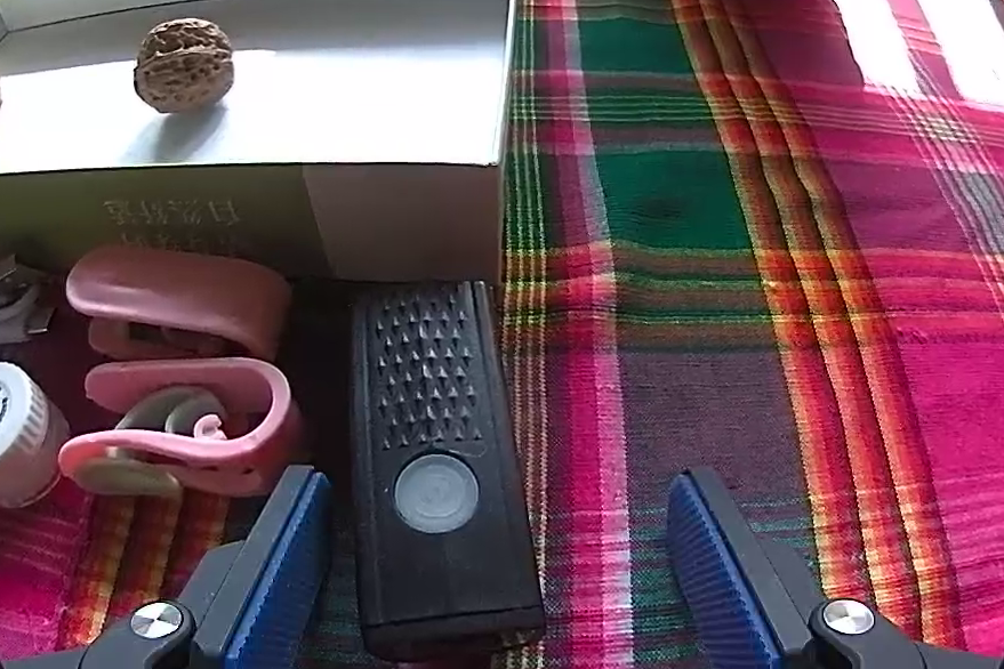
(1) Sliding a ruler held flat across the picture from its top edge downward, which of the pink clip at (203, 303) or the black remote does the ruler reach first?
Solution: the pink clip
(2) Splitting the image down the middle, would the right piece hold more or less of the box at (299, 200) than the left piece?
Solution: less
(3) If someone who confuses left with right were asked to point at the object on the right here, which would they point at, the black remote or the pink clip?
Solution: the pink clip
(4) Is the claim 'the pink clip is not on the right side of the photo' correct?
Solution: yes
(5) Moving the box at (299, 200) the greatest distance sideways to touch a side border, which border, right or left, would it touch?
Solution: right
